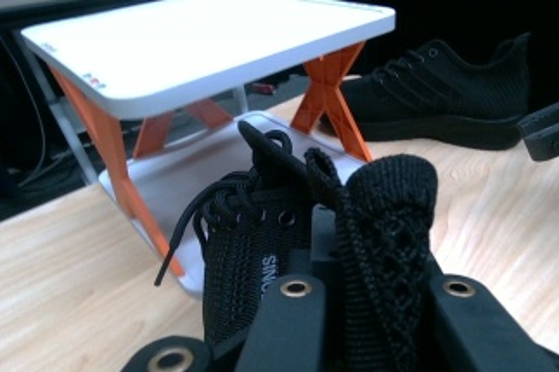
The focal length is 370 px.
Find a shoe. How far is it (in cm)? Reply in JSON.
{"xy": [442, 99], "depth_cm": 44.3}
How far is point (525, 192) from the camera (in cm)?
38.8
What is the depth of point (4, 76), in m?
1.477
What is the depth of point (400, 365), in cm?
7.1
